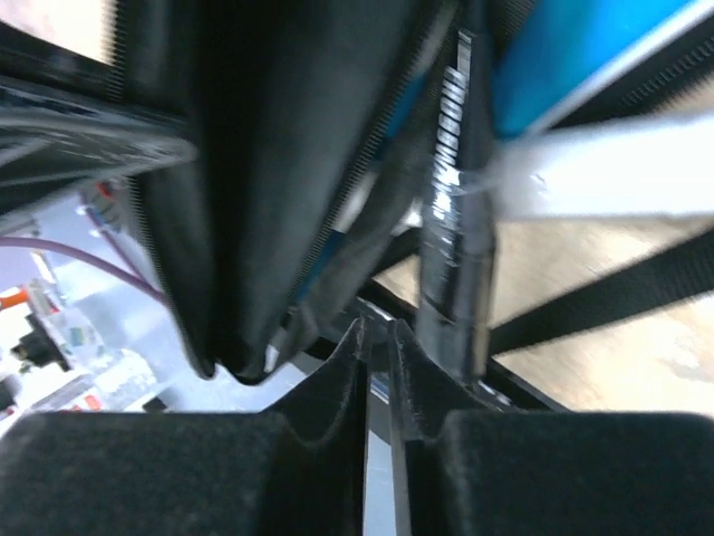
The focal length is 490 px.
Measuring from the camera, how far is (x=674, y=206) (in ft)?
0.384

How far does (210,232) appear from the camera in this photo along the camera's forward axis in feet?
0.680

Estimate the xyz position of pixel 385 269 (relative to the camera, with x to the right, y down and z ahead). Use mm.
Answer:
(15, 1, 244)

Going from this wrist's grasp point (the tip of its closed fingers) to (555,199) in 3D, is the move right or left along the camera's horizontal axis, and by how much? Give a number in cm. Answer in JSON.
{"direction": "right", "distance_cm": 5.0}

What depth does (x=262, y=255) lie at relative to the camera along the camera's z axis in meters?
0.227

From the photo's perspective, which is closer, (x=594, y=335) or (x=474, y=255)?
(x=474, y=255)

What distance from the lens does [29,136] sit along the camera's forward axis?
0.120 m

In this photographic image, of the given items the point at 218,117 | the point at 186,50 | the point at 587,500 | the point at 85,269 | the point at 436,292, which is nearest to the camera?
the point at 587,500

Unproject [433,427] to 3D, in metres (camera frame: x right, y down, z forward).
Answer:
(0.011, 0.023, 0.069)

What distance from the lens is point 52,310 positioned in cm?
87.3

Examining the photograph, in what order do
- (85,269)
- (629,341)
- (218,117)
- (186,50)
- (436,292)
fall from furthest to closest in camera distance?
(85,269)
(218,117)
(629,341)
(436,292)
(186,50)

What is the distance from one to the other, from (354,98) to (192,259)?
0.321ft

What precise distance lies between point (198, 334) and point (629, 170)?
7.65 inches

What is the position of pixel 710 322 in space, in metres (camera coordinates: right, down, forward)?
(0.116, 0.018, 0.151)

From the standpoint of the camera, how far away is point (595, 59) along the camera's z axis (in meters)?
0.130

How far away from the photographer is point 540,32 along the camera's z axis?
13.6 cm

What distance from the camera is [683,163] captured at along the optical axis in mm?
112

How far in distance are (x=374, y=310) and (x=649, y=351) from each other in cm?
13.9

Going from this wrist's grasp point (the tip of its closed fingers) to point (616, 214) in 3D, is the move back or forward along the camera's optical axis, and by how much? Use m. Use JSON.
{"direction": "back", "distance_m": 0.021}

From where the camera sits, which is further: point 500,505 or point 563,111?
point 563,111

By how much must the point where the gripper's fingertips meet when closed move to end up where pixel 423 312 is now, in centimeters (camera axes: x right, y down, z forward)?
(1.5, -0.3, 1.2)

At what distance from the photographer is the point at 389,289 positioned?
0.259 m

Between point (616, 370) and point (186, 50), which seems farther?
point (616, 370)

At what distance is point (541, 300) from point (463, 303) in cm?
6.0

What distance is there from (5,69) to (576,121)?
0.147 metres

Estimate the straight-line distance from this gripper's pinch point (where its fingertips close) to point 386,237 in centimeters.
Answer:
4.9

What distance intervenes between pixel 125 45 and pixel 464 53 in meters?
0.083
